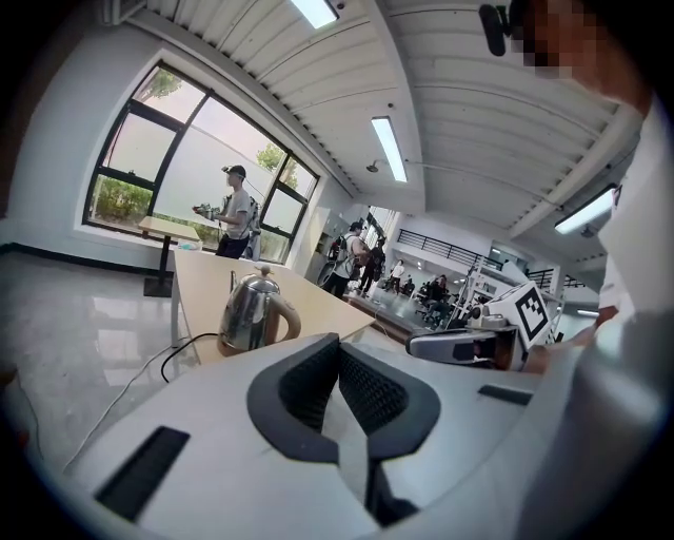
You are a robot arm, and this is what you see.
Operator: At what distance from the camera does pixel 306,129 appear?
Robot: 2.21 m.
Operator: Point to a kettle, then give the depth in m.
Robot: 256,311, 0.33 m
Operator: am i right that pixel 329,191 is further from camera than pixel 328,270
Robot: Yes.
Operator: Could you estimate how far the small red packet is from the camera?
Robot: Can't see any small red packet.
